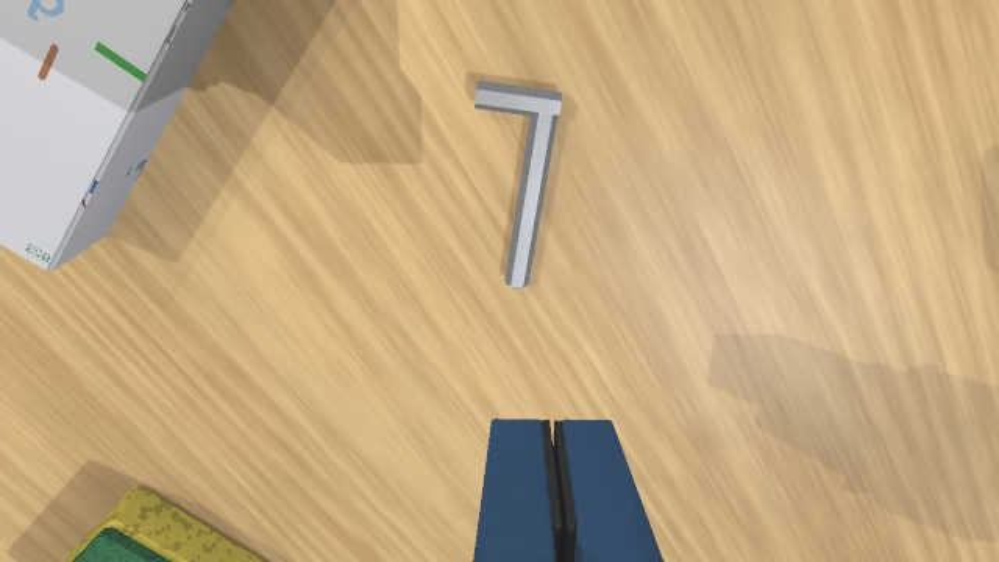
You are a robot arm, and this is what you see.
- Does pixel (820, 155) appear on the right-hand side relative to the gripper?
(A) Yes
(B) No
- (A) Yes
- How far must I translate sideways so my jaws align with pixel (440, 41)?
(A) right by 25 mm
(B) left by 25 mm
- (B) left by 25 mm
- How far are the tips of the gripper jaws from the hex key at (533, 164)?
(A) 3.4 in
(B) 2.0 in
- (A) 3.4 in
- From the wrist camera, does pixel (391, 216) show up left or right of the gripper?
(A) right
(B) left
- (B) left
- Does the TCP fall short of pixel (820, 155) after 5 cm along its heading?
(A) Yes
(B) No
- (A) Yes
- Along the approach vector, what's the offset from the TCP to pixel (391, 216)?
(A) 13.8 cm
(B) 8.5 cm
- (B) 8.5 cm
